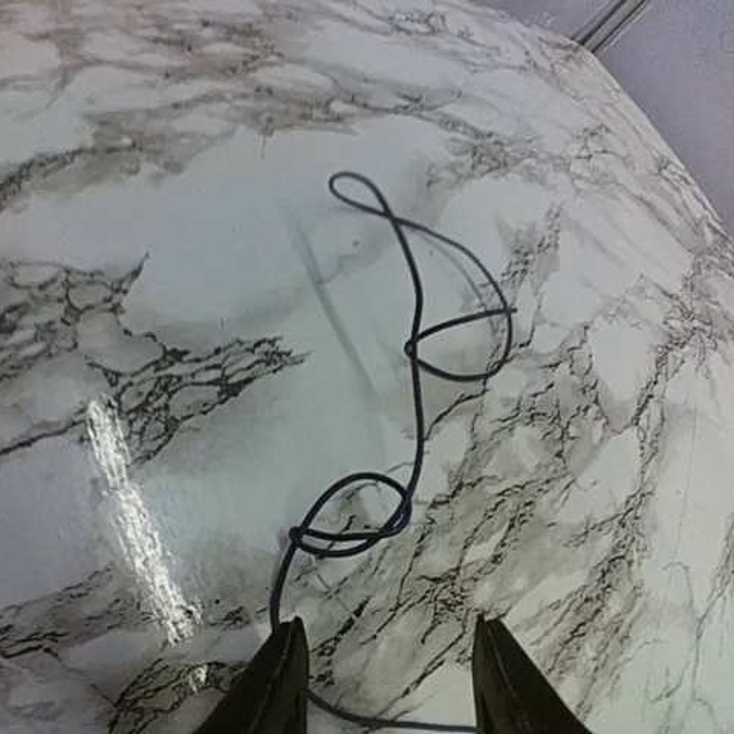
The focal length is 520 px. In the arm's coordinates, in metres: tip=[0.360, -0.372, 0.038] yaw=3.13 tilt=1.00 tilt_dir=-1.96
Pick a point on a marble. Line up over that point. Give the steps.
Marble: at (147, 332)
Spot straight below the gripper: (320, 638)
Gap right in the picture ≈ -0.055 m
Gap up in the picture ≈ 0.078 m
Picture right, in the arm's axes = (cos(yaw), sin(yaw)) = (cos(3.13), sin(3.13)) = (-1.000, 0.012)
Picture up, in the arm's axes = (-sin(yaw), cos(yaw)) = (-0.012, -1.000)
Move = gap right × picture right + gap up × picture up = -0.055 × (-1.000, 0.012) + 0.078 × (-0.012, -1.000) = (0.054, -0.079) m
Goal = tip + move = (0.360, -0.372) + (0.054, -0.079) = (0.414, -0.451) m
Distance to move = √(0.054² + (-0.079)²) = 0.096 m
Lined up before the move (within 0.02 m)? 0.096 ≥ 0.02, so no
